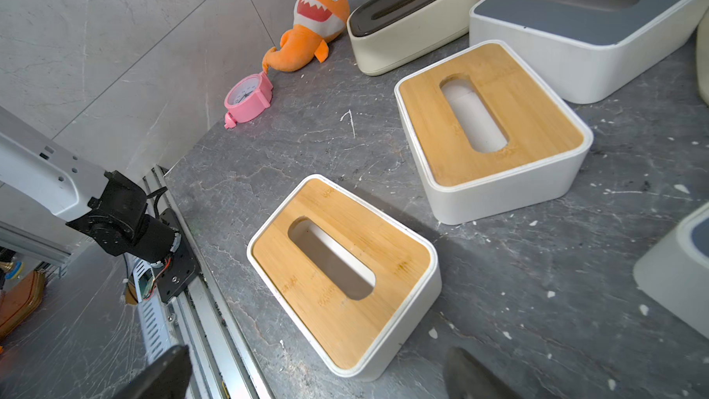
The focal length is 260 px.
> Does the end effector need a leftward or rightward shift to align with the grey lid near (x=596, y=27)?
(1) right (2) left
1
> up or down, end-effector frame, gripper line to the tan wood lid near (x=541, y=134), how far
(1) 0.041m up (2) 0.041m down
1
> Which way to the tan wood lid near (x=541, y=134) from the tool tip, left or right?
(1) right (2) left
1
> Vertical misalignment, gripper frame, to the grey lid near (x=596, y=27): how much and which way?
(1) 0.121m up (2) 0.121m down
1
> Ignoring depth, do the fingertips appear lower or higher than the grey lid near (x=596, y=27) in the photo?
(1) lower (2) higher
1
